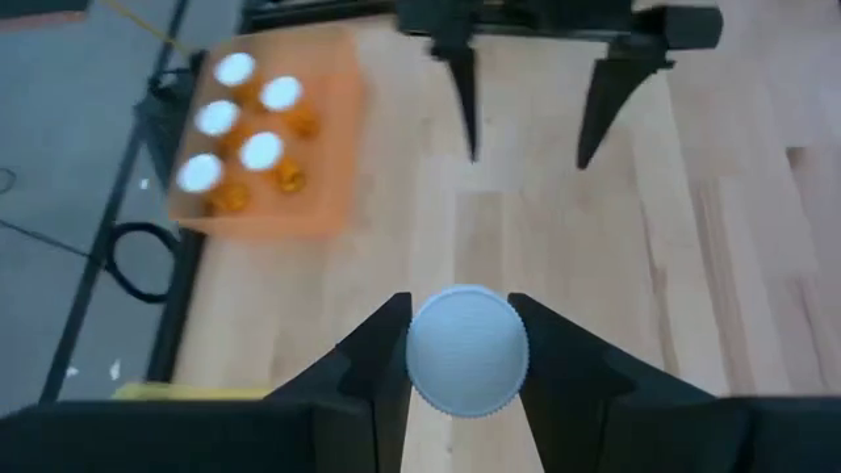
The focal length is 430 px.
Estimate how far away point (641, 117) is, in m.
0.459
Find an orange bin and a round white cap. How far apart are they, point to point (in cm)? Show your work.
Orange bin: at (308, 53), depth ≈ 53.1 cm
Round white cap: at (468, 340), depth ≈ 8.8 cm
Offset across the image ≈ 29.9 cm
Depth offset = 53.1 - 8.8 = 44.3 cm
Total distance = √(offset across the image² + depth offset²) = √(29.9² + 44.3²) = 53.4 cm
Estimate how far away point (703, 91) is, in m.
0.456
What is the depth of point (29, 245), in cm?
164.0
